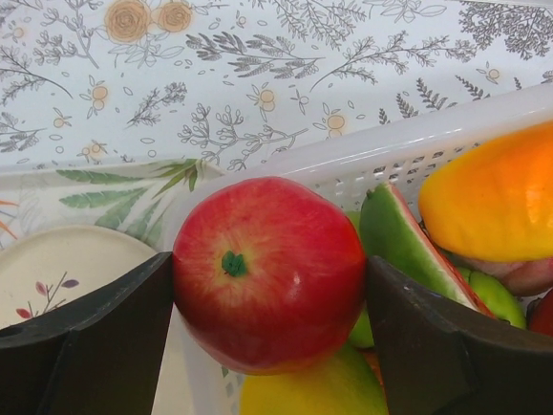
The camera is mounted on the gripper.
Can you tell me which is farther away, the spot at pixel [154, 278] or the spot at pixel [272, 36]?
The spot at pixel [272, 36], it's more distant.
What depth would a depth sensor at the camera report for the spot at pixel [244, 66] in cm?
It's roughly 30.2 centimeters from the lens.
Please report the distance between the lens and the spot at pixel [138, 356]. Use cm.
The depth is 10.3 centimeters.
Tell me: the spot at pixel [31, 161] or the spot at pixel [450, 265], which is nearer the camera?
The spot at pixel [450, 265] is nearer.
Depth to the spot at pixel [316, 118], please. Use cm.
Maybe 29.3 centimeters.
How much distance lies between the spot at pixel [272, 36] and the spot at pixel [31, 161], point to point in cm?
They're about 22.3 centimeters apart.
